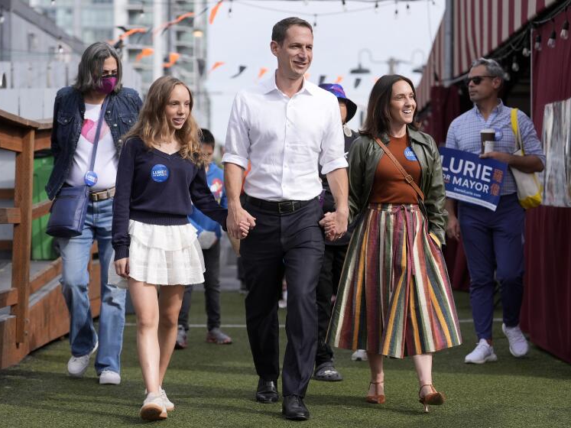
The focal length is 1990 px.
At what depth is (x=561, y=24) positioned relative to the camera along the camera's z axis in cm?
1409

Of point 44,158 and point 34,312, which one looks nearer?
point 34,312

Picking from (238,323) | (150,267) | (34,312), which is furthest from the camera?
(238,323)

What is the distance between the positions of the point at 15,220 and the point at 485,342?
3.19 metres

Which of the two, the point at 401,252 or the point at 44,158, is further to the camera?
the point at 44,158

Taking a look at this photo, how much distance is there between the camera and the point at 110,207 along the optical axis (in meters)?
11.7

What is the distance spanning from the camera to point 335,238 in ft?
32.2

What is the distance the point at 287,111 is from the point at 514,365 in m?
3.96

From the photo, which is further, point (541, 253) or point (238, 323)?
point (238, 323)

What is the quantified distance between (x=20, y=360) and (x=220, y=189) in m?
4.14

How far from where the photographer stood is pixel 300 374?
31.3ft

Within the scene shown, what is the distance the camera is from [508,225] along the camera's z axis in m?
13.5

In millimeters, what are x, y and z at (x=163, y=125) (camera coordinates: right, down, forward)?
(-593, -431, 9733)

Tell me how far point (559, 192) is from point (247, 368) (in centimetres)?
259

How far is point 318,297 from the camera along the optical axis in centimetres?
1236

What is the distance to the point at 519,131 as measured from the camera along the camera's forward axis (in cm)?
1364

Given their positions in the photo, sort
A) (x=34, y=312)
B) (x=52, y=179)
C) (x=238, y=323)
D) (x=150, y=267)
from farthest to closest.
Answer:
(x=238, y=323) > (x=34, y=312) > (x=52, y=179) > (x=150, y=267)

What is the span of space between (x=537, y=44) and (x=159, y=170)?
21.6ft

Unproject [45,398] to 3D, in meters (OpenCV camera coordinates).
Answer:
(-1.27, 0.98, 10.55)

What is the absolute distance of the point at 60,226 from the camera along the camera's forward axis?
37.2 feet

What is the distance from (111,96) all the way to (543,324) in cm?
400

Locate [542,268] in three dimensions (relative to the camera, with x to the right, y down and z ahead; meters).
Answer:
(1.86, 0.40, 14.48)

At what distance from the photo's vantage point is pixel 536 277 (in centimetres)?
1504
